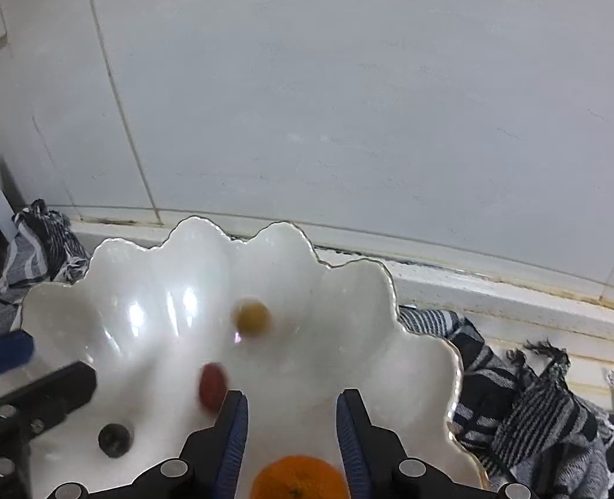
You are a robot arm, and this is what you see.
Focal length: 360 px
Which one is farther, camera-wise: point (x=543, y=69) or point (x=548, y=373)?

point (x=548, y=373)

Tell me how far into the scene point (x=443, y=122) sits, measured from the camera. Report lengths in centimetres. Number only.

16.6

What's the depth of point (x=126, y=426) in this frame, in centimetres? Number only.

18.1

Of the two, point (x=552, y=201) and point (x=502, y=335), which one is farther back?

point (x=502, y=335)

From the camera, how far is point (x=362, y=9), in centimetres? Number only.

13.9

